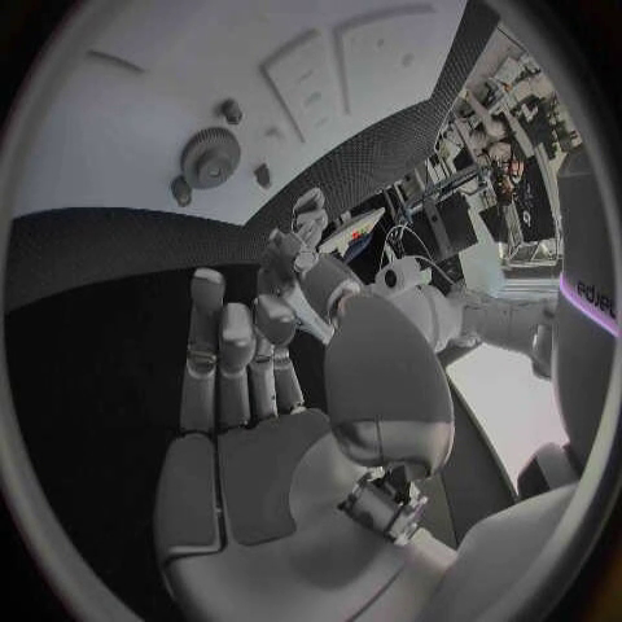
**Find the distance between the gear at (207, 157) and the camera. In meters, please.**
0.12 m

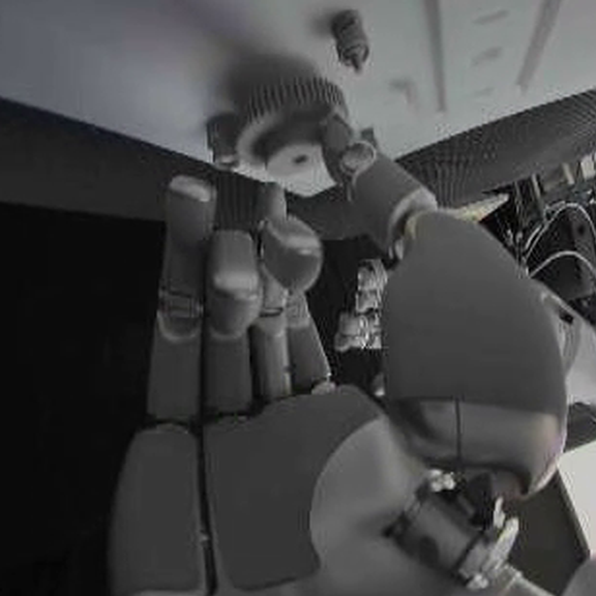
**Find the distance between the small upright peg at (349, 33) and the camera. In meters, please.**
0.08 m

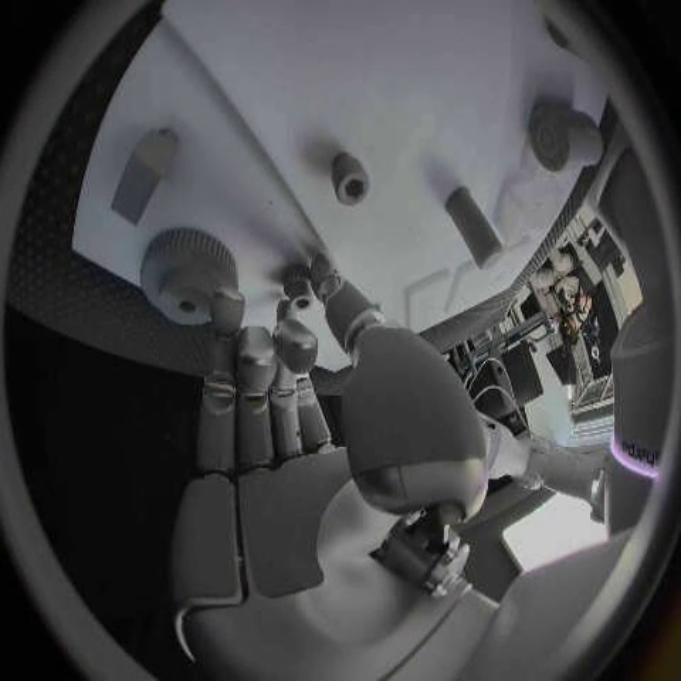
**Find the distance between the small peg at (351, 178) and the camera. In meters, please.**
0.05 m

